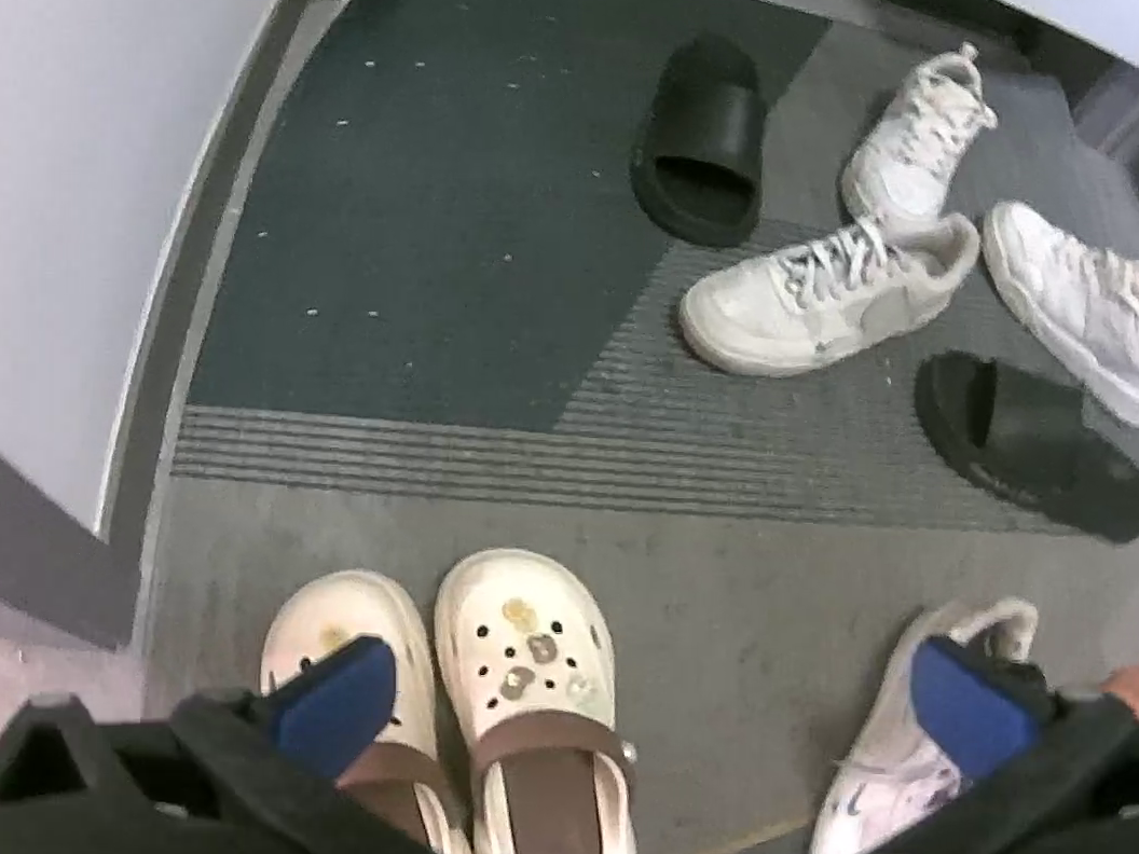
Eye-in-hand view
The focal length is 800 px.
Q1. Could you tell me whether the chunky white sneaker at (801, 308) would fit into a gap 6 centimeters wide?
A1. nope

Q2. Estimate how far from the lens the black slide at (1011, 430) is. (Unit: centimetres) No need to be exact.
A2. Around 66 centimeters.

